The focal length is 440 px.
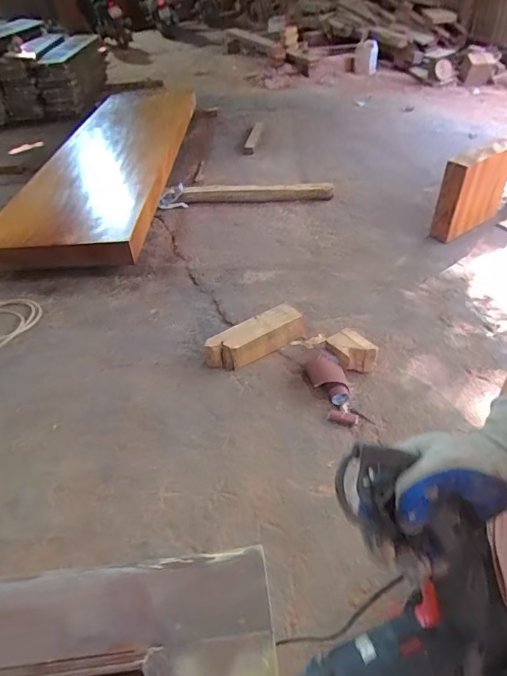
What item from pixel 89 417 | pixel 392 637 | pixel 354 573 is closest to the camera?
pixel 392 637

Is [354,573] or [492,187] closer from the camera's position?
[354,573]

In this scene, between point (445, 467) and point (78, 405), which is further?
point (78, 405)

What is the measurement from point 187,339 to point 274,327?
44.1 centimetres

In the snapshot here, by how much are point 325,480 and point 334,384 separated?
1.242ft

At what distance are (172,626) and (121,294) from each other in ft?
6.911

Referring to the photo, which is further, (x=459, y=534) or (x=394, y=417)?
(x=394, y=417)

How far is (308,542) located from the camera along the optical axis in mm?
1277

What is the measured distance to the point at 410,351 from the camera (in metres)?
1.884

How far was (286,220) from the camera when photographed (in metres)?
2.838

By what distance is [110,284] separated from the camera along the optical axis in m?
2.468

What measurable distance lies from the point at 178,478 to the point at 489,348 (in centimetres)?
137.2

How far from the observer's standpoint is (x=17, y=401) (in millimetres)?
1764

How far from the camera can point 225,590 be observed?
48.3 cm

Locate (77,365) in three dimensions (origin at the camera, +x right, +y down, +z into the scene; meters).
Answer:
(-0.778, 0.123, 1.961)

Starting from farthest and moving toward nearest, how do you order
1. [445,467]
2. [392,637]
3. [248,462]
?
1. [248,462]
2. [392,637]
3. [445,467]

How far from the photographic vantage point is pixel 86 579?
0.501 metres

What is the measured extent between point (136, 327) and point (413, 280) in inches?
55.38

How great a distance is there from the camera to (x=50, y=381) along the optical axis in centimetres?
184.7

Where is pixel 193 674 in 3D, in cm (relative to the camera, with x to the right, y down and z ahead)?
(-5.9, 32.8, 43.2)

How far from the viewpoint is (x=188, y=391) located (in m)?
1.776

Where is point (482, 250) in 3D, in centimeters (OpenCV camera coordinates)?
(125.1, -47.7, 242.0)

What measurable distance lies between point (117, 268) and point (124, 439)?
4.189ft
